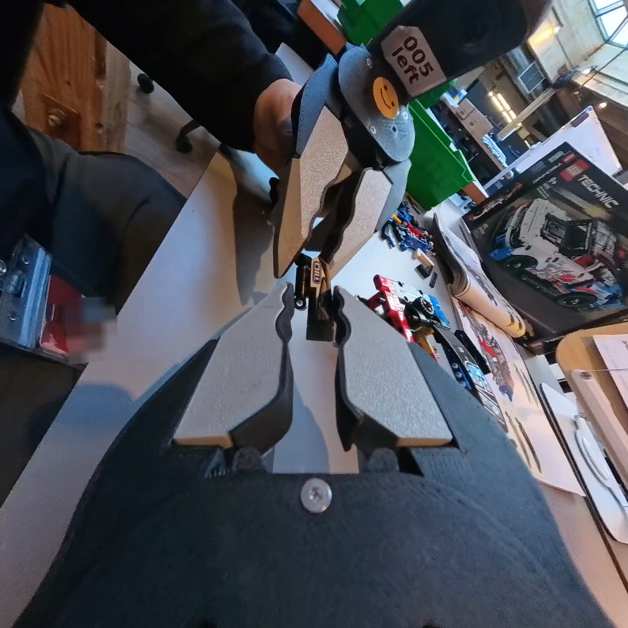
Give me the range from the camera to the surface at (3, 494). 14.3 centimetres
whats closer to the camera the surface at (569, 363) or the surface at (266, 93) the surface at (266, 93)
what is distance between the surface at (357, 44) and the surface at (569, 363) 76.6 centimetres
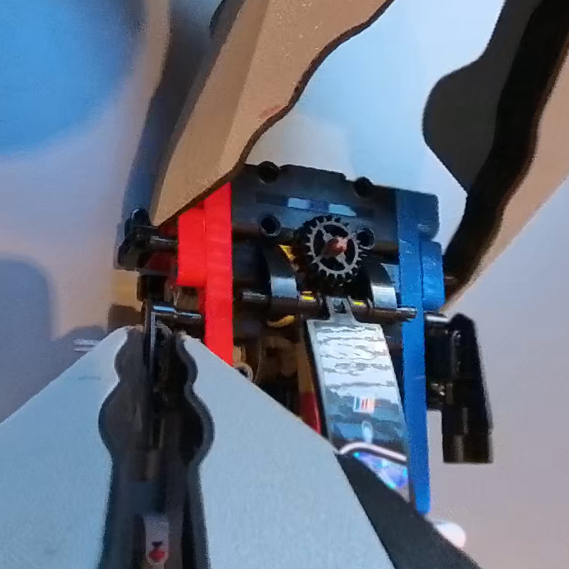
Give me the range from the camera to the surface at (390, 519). 8.3 centimetres
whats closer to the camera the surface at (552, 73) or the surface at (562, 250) the surface at (552, 73)
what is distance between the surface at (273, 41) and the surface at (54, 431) 10.1 centimetres
